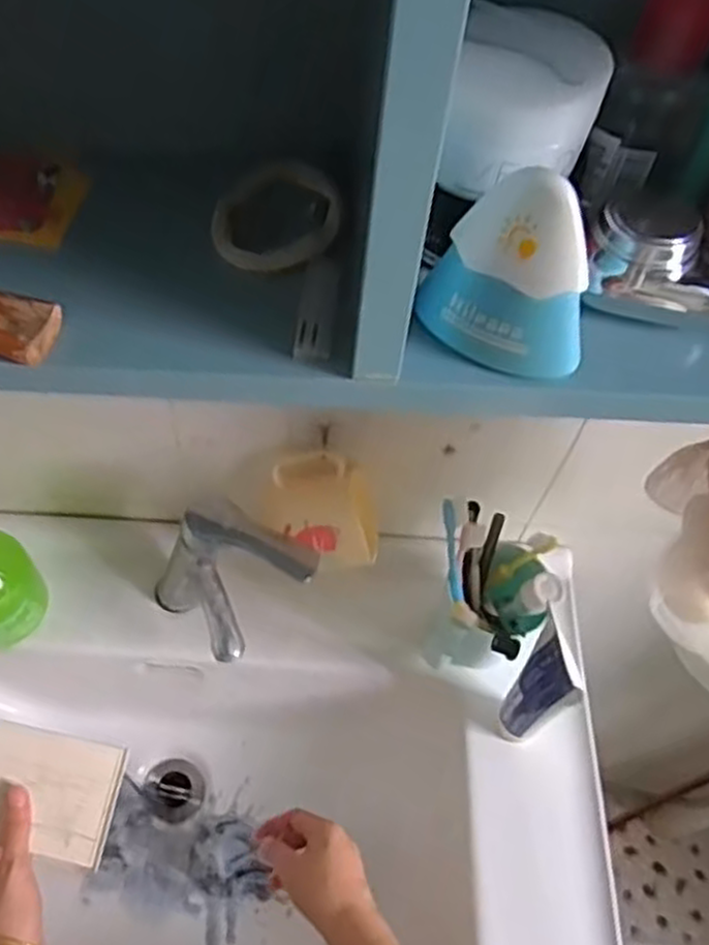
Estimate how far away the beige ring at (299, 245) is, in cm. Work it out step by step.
Edge pixels: (212, 216), (341, 216)
True size: about 5.6 cm
Apparent size = 341 - 212 = 129 px
Focal length: about 770 px
Distance = focal length * true size / apparent size = 770 * 5.6 / 129 = 33.4 cm
